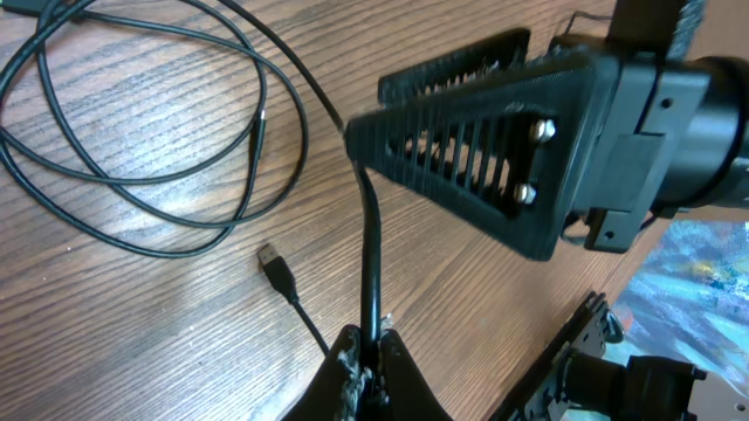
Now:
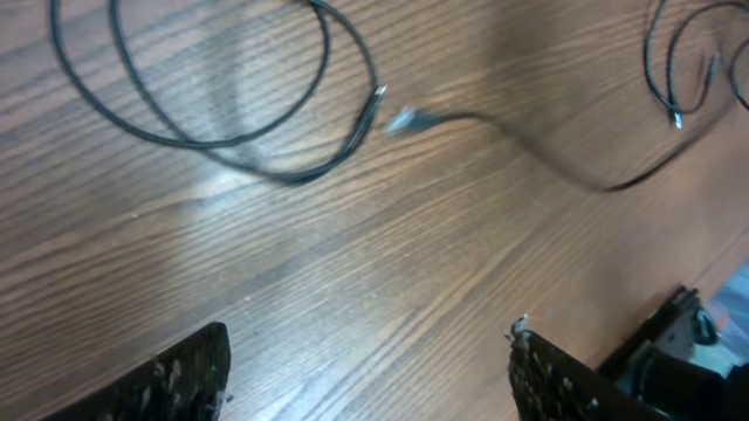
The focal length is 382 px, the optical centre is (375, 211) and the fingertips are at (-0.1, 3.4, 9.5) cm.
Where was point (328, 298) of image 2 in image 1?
[274, 322]
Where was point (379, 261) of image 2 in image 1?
[324, 283]
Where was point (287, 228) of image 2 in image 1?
[232, 255]
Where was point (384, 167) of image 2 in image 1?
[325, 193]
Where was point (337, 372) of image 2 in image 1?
[285, 396]
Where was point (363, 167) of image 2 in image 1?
[305, 194]
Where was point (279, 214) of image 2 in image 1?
[223, 241]
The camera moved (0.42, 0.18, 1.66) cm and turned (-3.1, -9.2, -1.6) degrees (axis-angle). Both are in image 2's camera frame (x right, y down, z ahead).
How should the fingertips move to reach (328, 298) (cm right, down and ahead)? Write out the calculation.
Same point in image 1: (274, 322)
Lens distortion: small
Without the rotation = (274, 322) rotated by (3.1, 9.2, 1.6) degrees = (336, 295)
Disparity in x = 336 - 328 = 8 px, too small to triangulate
Estimated depth ≈ 28.9 cm
Right of the camera = (x - centre x) * depth / focal length = (328 - 375) * 28.9 / 382 = -3.6 cm
Down from the camera = (y - centre y) * depth / focal length = (298 - 211) * 28.9 / 382 = 6.6 cm
From the fingertips = (right, down, depth) - fingertips = (-3.6, 6.6, 28.9) - (-0.1, 3.4, 9.5) = (-3.5, 3.2, 19.4) cm
Between the fingers? no
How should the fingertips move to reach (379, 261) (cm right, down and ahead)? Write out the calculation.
Same point in image 1: (324, 283)
Lens distortion: small
Without the rotation = (324, 283) rotated by (3.1, 9.2, 1.6) degrees = (384, 261)
Disparity in x = 384 - 379 = 5 px, too small to triangulate
Estimated depth ≈ 30.6 cm
Right of the camera = (x - centre x) * depth / focal length = (379 - 375) * 30.6 / 382 = 0.3 cm
Down from the camera = (y - centre y) * depth / focal length = (261 - 211) * 30.6 / 382 = 4.0 cm
From the fingertips = (right, down, depth) - fingertips = (0.3, 4.0, 30.6) - (-0.1, 3.4, 9.5) = (0.4, 0.6, 21.1) cm
Between the fingers? no
